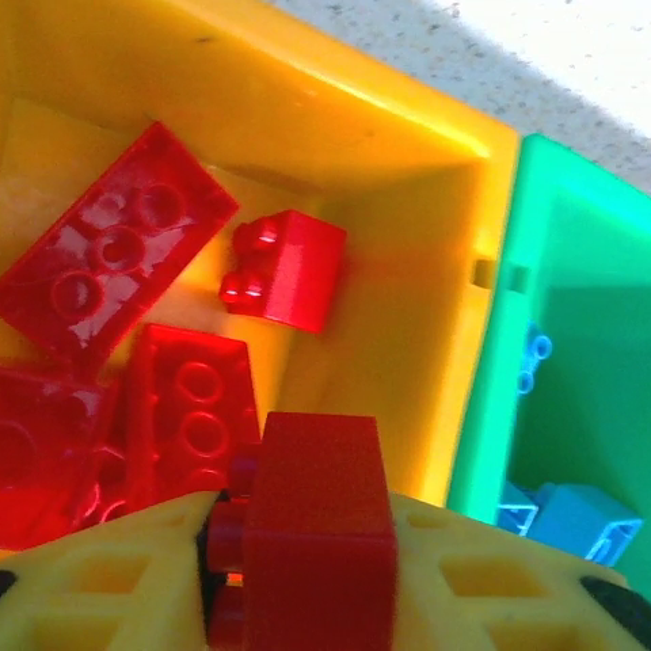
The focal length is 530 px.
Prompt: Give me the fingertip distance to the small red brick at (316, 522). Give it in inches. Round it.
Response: Roughly 1 inch.

